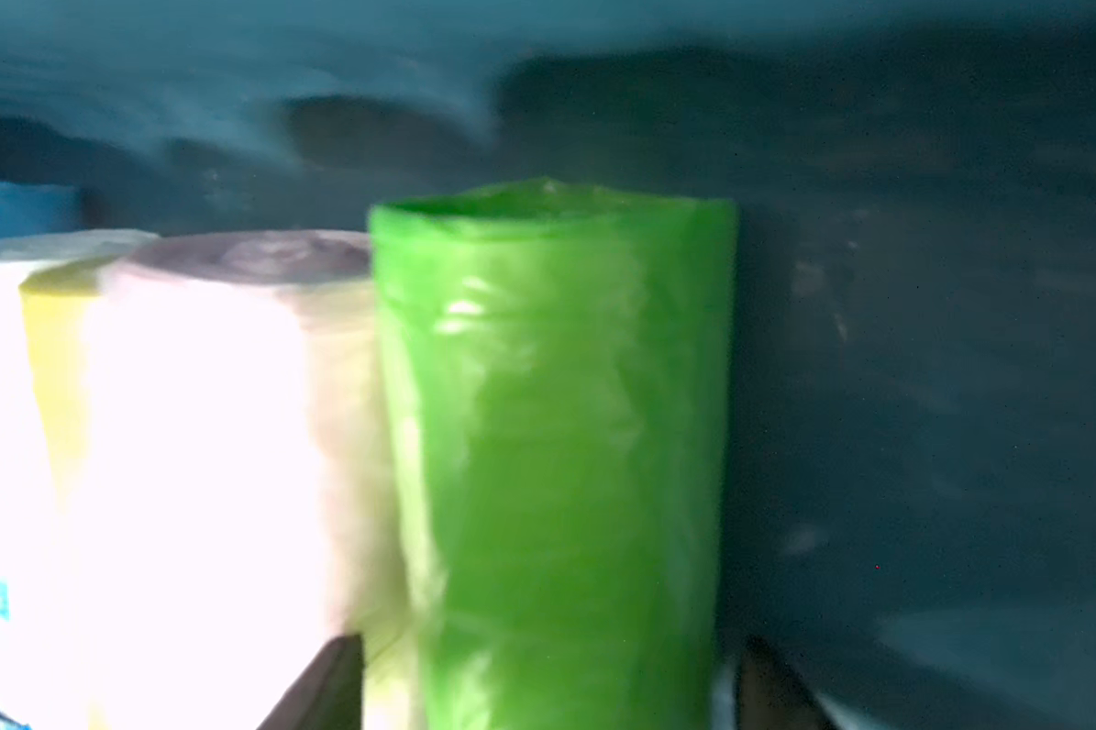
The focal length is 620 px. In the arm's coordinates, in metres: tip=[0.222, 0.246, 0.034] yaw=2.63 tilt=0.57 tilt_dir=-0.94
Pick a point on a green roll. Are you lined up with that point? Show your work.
Green roll: at (558, 438)
Going straight down, the gripper lands at: (557, 676)
Error right in the image ≈ 0.009 m
Error up in the image ≈ 0.045 m
Image right, in the arm's axes = (cos(yaw), sin(yaw)) = (cos(2.63), sin(2.63)) = (-0.872, 0.490)
Image up, in the arm's axes = (-sin(yaw), cos(yaw)) = (-0.490, -0.872)
Move = error right × image right + error up × image up = 0.009 × (-0.872, 0.490) + 0.045 × (-0.490, -0.872) = (-0.030, -0.035) m
Goal = tip + move = (0.222, 0.246) + (-0.030, -0.035) = (0.192, 0.211) m
Distance to move = √((-0.030)² + (-0.035)²) = 0.046 m
Lined up (within 0.02 m)? 0.046 ≥ 0.02, so no
